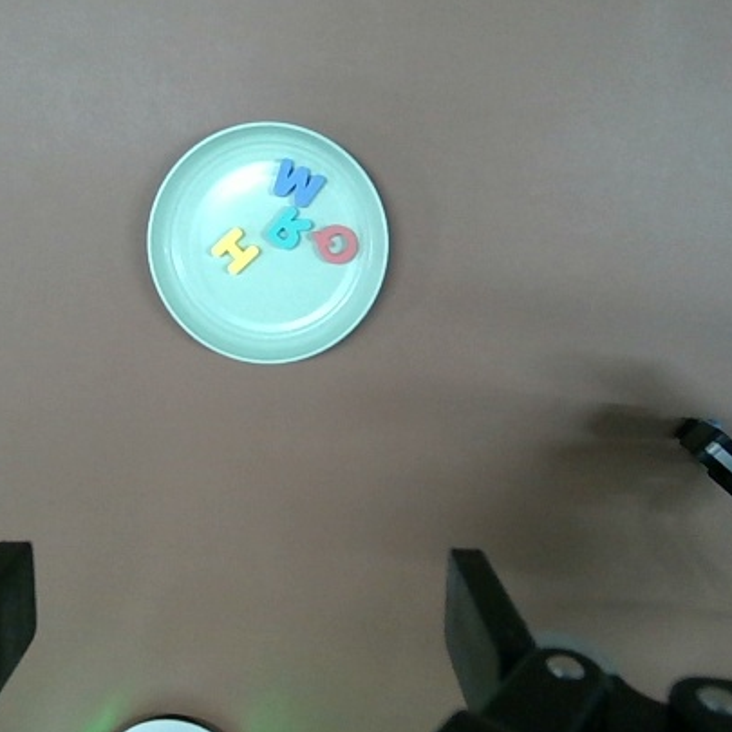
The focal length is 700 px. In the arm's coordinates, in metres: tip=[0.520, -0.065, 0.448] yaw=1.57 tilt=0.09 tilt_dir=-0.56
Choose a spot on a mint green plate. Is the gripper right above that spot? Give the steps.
Mint green plate: at (290, 306)
Spot straight below the gripper: (299, 304)
Offset right in the picture ≈ -0.008 m
Offset up in the picture ≈ -0.002 m
Picture right, in the arm's axes = (cos(yaw), sin(yaw)) = (cos(1.57), sin(1.57)) = (0.001, 1.000)
Picture up, in the arm's axes = (-sin(yaw), cos(yaw)) = (-1.000, 0.001)
Move = offset right × picture right + offset up × picture up = -0.008 × (0.001, 1.000) + (-0.002) × (-1.000, 0.001) = (0.002, -0.008) m
Goal = tip + move = (0.520, -0.065) + (0.002, -0.008) = (0.522, -0.073) m
Distance to move = √(0.002² + (-0.008)²) = 0.008 m
Lined up (within 0.02 m)? 0.008 < 0.02, so yes
